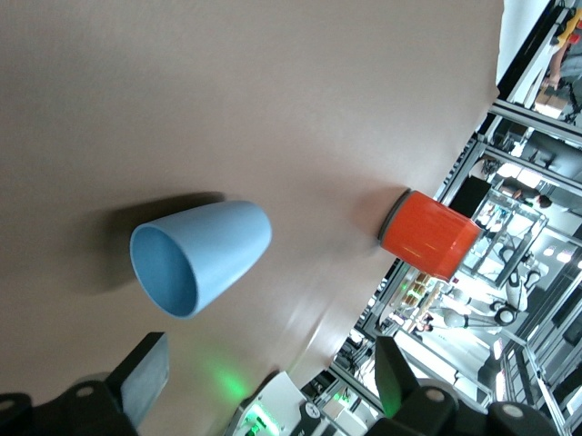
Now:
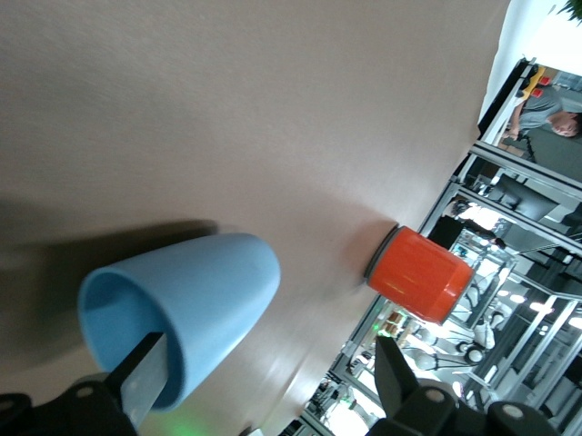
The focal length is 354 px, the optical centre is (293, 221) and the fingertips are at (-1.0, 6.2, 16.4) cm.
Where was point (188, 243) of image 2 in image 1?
[200, 209]
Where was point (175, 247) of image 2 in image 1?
[189, 211]
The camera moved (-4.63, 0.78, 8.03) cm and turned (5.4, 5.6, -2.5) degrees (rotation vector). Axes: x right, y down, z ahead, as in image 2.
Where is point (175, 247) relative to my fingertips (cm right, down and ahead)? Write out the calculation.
Match in image 1: (189, 211)
Lens distortion: small
Corrected for the turn = (189, 211) rotated by (-5.4, -5.6, 2.5) degrees = (150, 239)
Disparity in x = 150 - 175 = -25 px
Pixels from centre = 150 - 293 = -143 px
Depth = (focal length * move right - pixels from centre * move ahead) / disparity = (354 * (-4.63) - (-143) * 8.03) / (-25) = (-1639.02 - (-1148.29)) / (-25) = -490.73 / (-25) = 19.6 cm
Right of the camera = (x - centre x) * depth / focal length = (175 - 293) * 19.6 / 354 = -6.5 cm
Down from the camera = (y - centre y) * depth / focal length = (247 - 221) * 19.6 / 354 = 1.4 cm
From the fingertips = (right, down, depth) - fingertips = (-6.5, 1.4, 19.6) - (-1.0, 6.2, 16.4) = (-5.5, -4.8, 3.2) cm
Between the fingers? no
